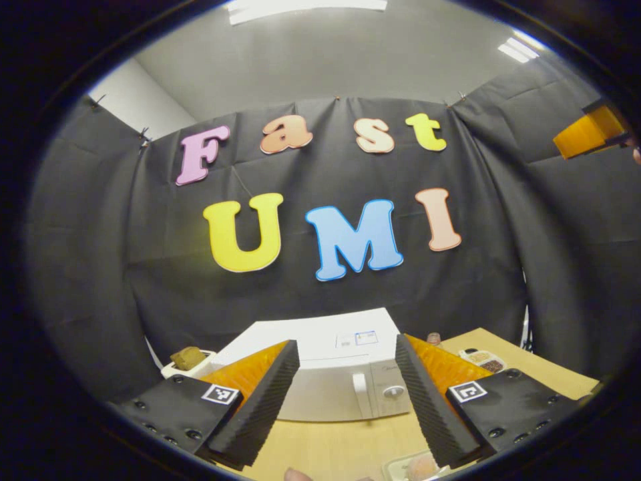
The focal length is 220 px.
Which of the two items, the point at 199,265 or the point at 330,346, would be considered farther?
the point at 199,265

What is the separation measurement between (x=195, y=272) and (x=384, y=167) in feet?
3.270

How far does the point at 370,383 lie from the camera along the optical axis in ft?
1.057

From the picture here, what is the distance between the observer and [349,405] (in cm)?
32.6

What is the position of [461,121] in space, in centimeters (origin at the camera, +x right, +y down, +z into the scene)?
(86.0, -87.5, 93.0)

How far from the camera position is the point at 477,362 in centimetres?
43.0

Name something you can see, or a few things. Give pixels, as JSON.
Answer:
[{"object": "table", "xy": [337, 447]}]

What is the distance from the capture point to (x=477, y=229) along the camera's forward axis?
0.847 meters

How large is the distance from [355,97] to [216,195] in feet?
3.378

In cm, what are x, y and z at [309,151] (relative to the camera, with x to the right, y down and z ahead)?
(-6.0, -47.2, 91.9)

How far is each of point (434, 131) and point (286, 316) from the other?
1352 mm

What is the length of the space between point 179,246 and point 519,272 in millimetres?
1630

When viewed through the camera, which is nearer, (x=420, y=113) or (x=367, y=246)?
(x=367, y=246)

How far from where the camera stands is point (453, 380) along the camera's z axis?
67mm

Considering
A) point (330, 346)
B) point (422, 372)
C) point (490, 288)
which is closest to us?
point (422, 372)

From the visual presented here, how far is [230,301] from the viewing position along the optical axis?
802mm

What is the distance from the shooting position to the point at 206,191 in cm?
86.4

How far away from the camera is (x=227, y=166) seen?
899mm
